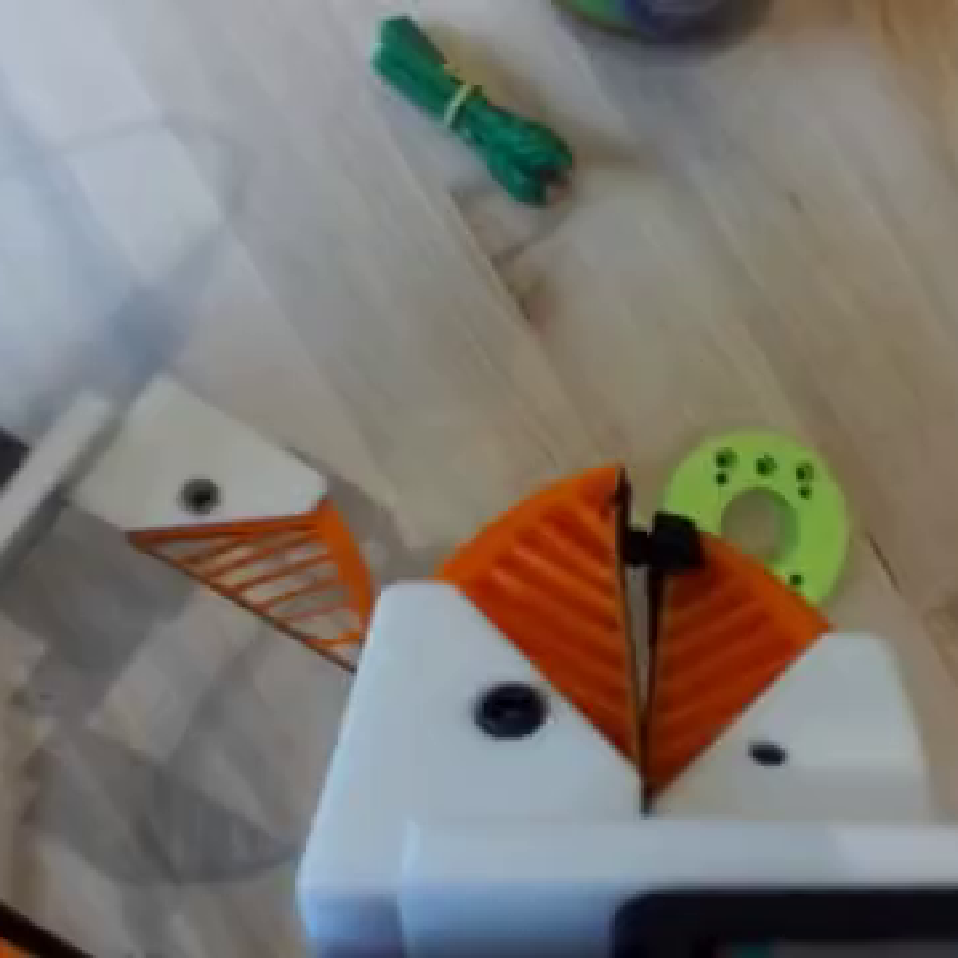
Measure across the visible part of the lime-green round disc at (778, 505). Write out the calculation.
Physical span ≈ 8.5 cm
Endpoints: (692, 451), (848, 549)
Span in the image = √((848 - 692)² + (549 - 451)²) = 184 px
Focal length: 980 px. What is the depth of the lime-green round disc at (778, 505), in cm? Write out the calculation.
Distance from the camera = focal length × physical span / span in the image = 980 × 8.5 / 184 = 45.3 cm
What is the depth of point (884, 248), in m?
0.483
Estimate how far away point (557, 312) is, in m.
0.450
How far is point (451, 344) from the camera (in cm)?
44.0
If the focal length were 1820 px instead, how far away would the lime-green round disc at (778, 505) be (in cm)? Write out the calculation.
Distance from the camera = focal length × physical span / span in the image = 1820 × 8.5 / 184 = 84.1 cm
